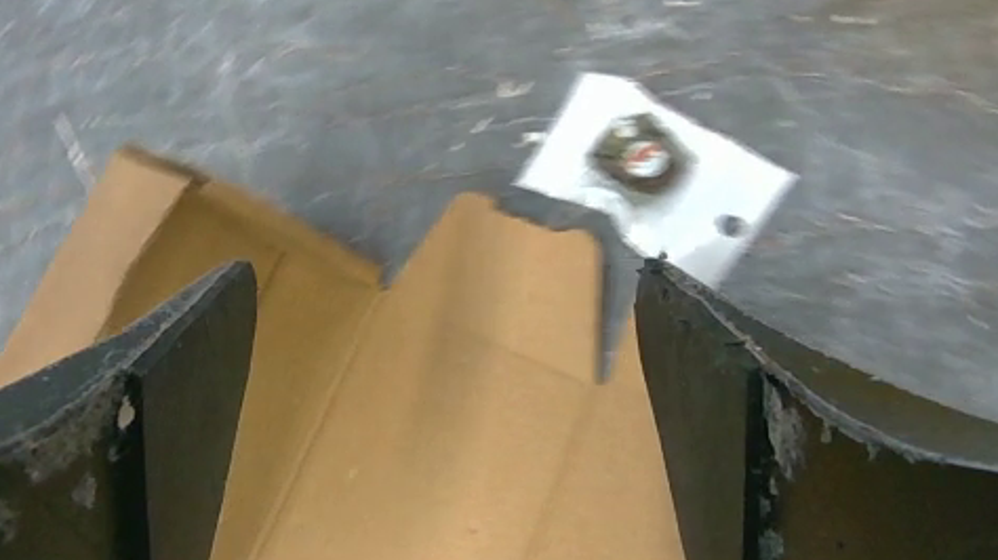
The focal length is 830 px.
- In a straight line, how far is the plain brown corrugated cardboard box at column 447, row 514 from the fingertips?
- approximately 0.156 m
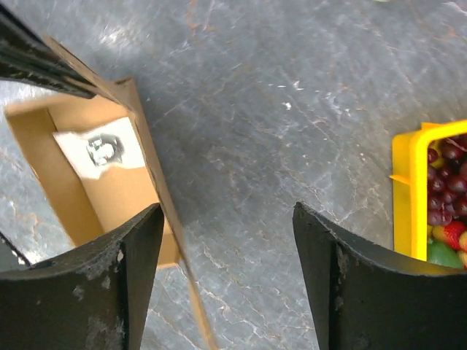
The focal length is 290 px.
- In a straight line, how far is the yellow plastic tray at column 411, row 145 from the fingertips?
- approximately 0.259 m
